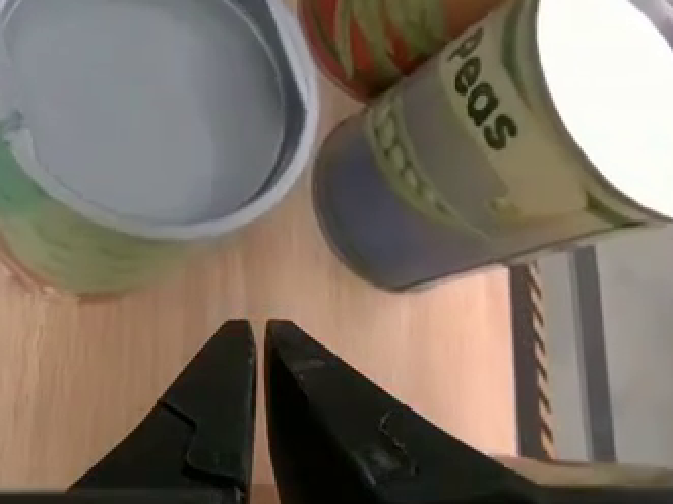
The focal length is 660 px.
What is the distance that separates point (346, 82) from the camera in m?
0.244

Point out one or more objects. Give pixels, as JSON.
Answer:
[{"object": "green can", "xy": [120, 114]}]

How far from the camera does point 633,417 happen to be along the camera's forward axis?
1702 mm

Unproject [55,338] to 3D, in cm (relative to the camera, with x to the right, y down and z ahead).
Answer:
(-7.9, 2.4, 17.6)

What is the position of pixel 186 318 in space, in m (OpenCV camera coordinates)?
(-0.046, 0.020, 0.197)

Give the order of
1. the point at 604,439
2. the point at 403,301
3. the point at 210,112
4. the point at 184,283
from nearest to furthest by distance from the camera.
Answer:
the point at 210,112 < the point at 184,283 < the point at 403,301 < the point at 604,439

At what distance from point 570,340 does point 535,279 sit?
160 mm

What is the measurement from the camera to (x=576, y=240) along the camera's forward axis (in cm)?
18.1

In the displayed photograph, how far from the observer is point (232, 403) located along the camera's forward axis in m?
0.075

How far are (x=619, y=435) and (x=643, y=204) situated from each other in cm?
166.3

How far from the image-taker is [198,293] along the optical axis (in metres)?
0.201

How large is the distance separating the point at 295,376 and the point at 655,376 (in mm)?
1872

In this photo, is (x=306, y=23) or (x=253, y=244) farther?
(x=306, y=23)

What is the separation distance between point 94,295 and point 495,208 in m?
0.109

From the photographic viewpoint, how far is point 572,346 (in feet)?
5.449

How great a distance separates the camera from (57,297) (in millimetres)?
177

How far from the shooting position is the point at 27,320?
0.173 m

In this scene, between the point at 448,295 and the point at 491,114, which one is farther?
the point at 448,295
